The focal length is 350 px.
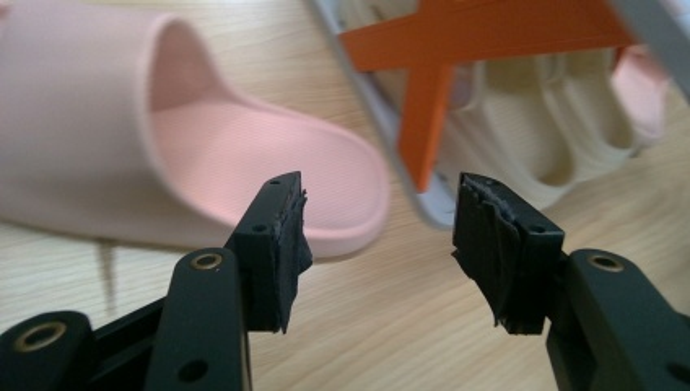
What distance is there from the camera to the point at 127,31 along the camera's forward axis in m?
0.143

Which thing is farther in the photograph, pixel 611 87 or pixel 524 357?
pixel 611 87

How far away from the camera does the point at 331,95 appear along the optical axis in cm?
27.4

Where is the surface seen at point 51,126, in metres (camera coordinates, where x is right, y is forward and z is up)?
(-0.118, 0.140, 0.028)

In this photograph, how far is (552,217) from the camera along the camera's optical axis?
1.032 ft

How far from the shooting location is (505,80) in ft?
0.841

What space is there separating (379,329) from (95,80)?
0.631 ft

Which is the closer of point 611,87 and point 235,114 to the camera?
point 235,114

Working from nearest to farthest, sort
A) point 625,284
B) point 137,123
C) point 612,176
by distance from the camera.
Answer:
point 625,284 < point 137,123 < point 612,176

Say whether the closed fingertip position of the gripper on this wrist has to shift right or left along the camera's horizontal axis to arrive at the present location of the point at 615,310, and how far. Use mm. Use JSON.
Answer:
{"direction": "right", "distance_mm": 33}

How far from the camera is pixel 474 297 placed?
0.251 metres

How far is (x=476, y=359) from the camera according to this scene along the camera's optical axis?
9.19 inches

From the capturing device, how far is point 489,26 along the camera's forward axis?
17.4cm

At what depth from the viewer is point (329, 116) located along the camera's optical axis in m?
0.266

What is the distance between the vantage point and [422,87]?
0.222 m

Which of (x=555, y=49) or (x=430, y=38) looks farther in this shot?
(x=430, y=38)

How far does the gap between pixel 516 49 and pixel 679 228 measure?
371mm

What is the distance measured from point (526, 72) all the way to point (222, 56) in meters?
0.222

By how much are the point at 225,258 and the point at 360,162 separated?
0.160 metres

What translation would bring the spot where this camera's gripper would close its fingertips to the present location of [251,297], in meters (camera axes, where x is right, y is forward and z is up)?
(-0.031, -0.033, -0.021)

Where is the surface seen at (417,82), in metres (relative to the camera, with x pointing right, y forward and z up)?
(0.046, 0.224, 0.072)

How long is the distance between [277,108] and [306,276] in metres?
0.104

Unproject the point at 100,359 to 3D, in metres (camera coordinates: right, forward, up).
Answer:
(-0.042, 0.061, -0.028)

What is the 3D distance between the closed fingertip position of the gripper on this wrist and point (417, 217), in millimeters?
155

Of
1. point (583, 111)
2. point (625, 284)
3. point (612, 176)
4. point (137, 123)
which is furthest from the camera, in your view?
point (612, 176)

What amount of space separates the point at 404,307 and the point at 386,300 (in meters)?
0.013

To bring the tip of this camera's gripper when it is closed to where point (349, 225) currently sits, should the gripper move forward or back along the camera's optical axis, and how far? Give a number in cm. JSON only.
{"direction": "forward", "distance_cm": 9.5}
